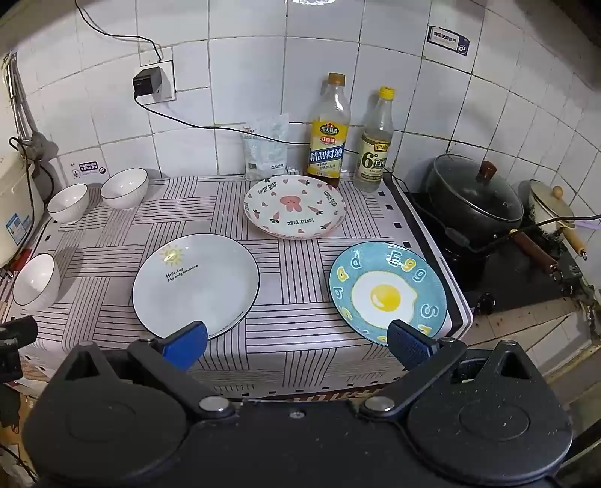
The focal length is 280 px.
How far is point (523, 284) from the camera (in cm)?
56.8
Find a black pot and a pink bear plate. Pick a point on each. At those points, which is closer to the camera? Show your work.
Black pot: at (472, 200), depth ≈ 48.8 cm
Pink bear plate: at (297, 207), depth ≈ 56.3 cm
Comparison: 48.8 < 56.3
Answer: black pot
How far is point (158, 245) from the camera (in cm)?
48.4
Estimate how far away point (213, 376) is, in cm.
41.6
